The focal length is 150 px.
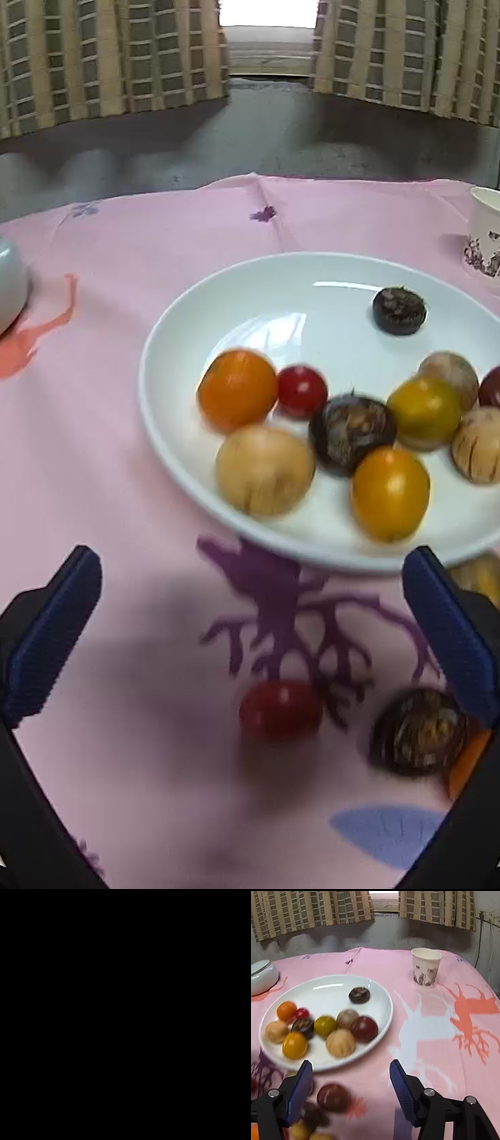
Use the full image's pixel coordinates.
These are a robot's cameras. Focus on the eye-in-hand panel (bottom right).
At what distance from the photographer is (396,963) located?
0.449 meters

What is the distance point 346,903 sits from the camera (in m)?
0.686

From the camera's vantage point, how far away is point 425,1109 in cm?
6.8

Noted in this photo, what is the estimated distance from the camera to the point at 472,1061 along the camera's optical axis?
0.647ft

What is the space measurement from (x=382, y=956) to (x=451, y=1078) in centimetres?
42.6

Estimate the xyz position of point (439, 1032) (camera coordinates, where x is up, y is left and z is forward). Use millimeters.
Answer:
(-28, -112, 247)

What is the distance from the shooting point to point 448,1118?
0.214 ft

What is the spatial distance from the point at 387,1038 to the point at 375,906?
880mm

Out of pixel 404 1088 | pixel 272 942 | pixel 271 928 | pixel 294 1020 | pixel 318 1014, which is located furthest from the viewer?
pixel 272 942

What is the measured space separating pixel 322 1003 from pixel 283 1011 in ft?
0.296

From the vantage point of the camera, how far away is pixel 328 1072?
0.203 m

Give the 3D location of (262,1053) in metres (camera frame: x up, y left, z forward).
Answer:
(-0.067, 0.203, 0.215)

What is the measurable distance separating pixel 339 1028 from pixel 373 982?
138mm

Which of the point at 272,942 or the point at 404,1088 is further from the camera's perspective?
the point at 272,942

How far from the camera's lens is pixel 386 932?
0.882m

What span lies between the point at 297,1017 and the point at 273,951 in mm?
1133

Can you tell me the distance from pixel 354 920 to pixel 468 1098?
90.7cm

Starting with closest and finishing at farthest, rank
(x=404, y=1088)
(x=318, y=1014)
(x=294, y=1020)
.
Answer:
(x=404, y=1088) → (x=294, y=1020) → (x=318, y=1014)

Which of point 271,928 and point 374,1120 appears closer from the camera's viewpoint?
point 374,1120

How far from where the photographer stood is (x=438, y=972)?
1.333ft

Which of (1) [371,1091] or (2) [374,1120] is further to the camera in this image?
(1) [371,1091]

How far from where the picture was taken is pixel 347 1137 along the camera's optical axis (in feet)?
0.444

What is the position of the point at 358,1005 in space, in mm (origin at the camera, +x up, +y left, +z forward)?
(21, 33, 310)
